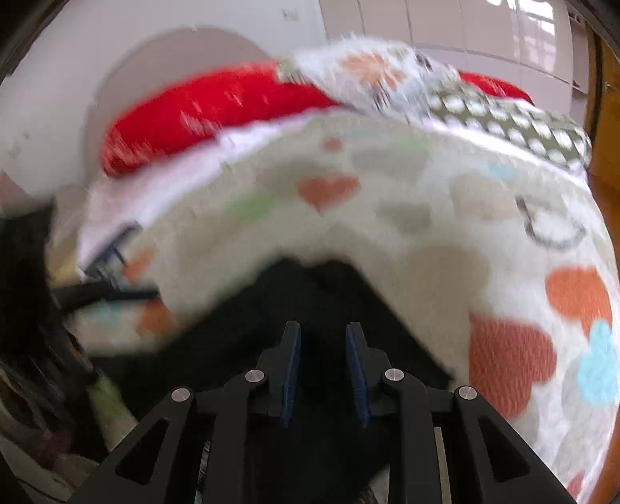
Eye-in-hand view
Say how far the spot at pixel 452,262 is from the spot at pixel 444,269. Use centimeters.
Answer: 1.3 centimeters
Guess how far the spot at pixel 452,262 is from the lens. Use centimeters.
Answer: 20.3 centimeters
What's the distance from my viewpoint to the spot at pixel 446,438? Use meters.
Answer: 0.055 meters
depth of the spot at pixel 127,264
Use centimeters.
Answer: 32.7 centimeters
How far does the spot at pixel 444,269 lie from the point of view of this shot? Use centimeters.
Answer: 20.0 centimeters
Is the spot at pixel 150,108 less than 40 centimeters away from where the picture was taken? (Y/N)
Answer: N
